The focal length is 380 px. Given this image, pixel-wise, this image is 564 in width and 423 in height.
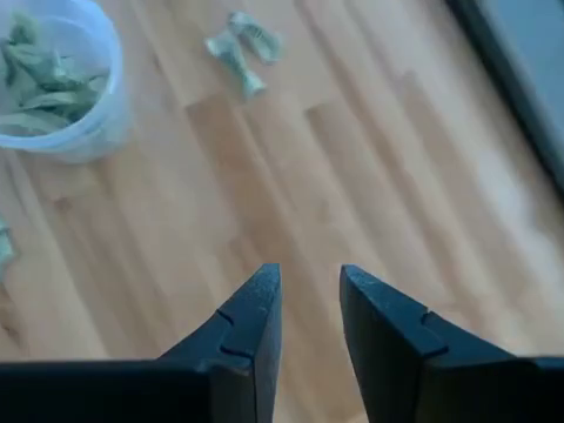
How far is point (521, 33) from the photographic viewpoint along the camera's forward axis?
370 mm

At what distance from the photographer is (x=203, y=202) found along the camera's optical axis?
0.310 meters

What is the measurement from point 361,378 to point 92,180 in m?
0.278

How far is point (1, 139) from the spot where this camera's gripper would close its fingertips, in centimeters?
20.5

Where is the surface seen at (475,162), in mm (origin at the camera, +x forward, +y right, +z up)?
(353, 179, 45)

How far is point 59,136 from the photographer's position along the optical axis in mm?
218

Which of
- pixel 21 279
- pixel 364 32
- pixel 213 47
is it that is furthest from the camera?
pixel 364 32

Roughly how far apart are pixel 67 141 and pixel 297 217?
17.6cm

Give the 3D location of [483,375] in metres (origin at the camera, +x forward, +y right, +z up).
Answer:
(0.044, 0.024, -0.019)

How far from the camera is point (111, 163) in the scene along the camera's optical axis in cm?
30.4

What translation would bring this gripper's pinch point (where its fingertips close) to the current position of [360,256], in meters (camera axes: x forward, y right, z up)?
(0.213, 0.056, -0.019)

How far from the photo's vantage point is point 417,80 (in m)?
0.357

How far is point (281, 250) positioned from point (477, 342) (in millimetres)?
253

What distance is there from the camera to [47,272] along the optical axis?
284mm

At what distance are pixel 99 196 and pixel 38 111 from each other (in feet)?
0.260

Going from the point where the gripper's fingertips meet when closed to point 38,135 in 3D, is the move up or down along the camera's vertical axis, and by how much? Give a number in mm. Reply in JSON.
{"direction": "up", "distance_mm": 66}

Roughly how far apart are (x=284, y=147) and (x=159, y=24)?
0.153 metres

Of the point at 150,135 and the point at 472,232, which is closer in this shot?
the point at 150,135

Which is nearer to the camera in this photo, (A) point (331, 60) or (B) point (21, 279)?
(B) point (21, 279)

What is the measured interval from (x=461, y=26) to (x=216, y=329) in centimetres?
41.1

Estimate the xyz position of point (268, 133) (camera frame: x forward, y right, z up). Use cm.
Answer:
(32.7, -1.2, 6.7)

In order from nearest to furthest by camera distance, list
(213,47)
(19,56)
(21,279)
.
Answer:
(19,56) → (21,279) → (213,47)

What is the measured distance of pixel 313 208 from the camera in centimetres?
32.3

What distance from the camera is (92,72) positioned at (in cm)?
25.5

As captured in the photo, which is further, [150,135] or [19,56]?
[150,135]

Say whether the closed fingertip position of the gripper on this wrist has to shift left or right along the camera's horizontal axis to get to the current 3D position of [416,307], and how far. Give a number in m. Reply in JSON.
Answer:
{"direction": "right", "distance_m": 0.017}

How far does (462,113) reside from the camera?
35.9 centimetres
